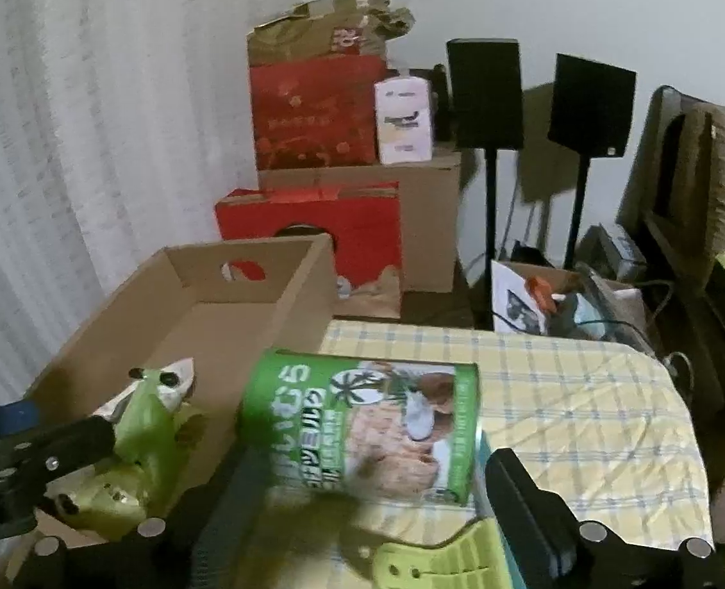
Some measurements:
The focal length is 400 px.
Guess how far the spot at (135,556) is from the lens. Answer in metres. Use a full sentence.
The spot at (135,556) appears at a camera distance of 0.057 metres.

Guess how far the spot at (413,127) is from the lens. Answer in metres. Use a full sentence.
The spot at (413,127) appears at a camera distance of 0.660 metres.

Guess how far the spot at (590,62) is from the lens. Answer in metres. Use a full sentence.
The spot at (590,62) appears at a camera distance of 0.618 metres.

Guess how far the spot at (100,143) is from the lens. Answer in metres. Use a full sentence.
The spot at (100,143) appears at a camera distance of 0.348 metres.

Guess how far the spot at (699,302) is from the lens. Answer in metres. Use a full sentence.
The spot at (699,302) appears at a camera distance of 0.469 metres.

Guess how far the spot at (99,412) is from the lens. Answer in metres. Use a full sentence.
The spot at (99,412) appears at a camera distance of 0.317 metres.

